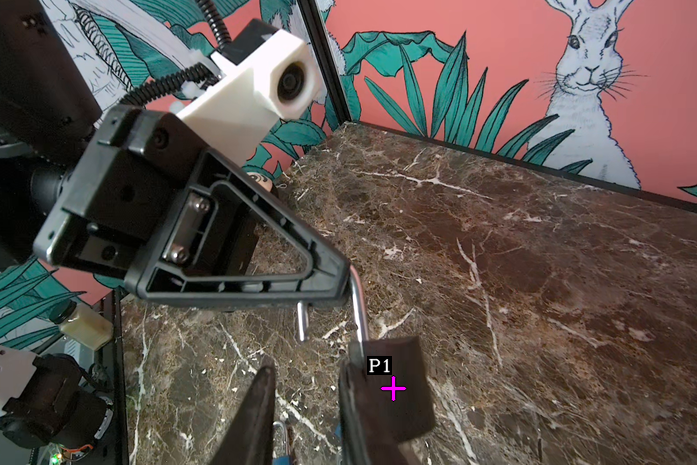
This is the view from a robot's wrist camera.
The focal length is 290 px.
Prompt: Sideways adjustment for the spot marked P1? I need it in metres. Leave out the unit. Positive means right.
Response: +0.028

